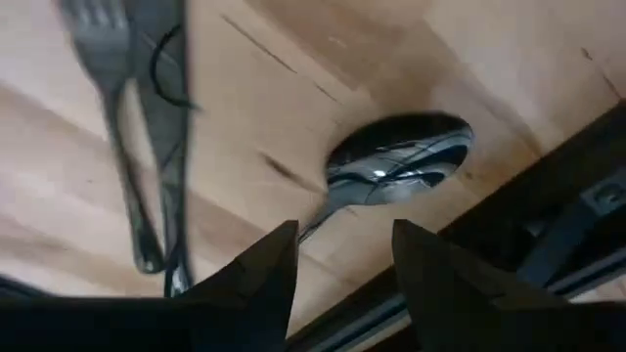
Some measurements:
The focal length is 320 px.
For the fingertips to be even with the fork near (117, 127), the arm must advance 48mm.
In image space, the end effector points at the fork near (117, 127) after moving up.
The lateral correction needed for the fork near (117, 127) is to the left.
